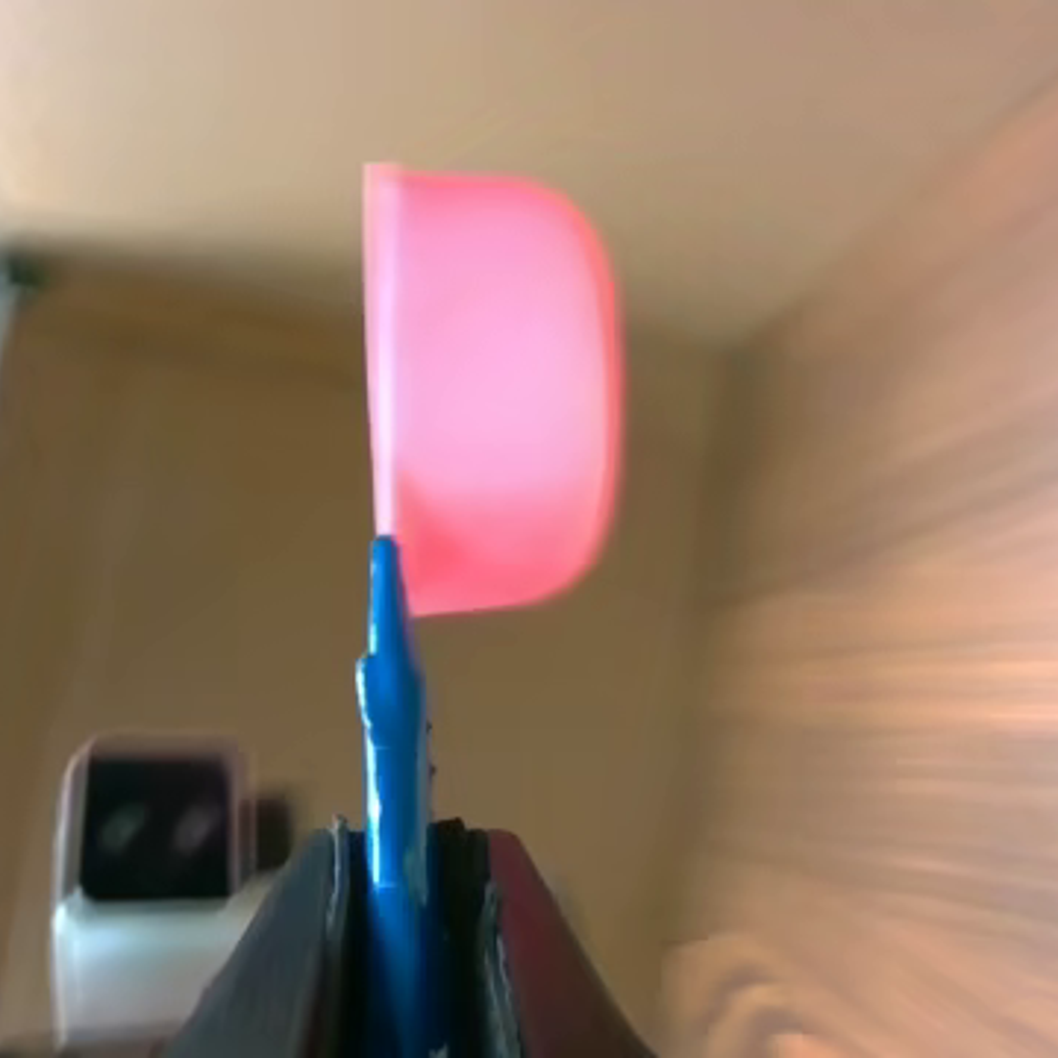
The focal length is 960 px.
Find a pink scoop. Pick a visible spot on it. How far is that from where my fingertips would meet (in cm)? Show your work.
Where the fingertips would meet: pixel (414, 877), depth ≈ 9.5 cm
Pink scoop: pixel (495, 342), depth ≈ 13.5 cm
Forward = object depth − fingertip depth = 13.5 − 9.5 = 4.0 cm
Right of the fingertips ≈ 1.1 cm
Down from the fingertips ≈ -6.1 cm
Total distance = √(forward² + right² + down²) = √(4.0² + 1.1² + (-6.1)²) = 7.4 cm
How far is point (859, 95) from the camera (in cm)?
60.0
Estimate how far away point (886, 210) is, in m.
0.709
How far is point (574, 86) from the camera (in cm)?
63.3
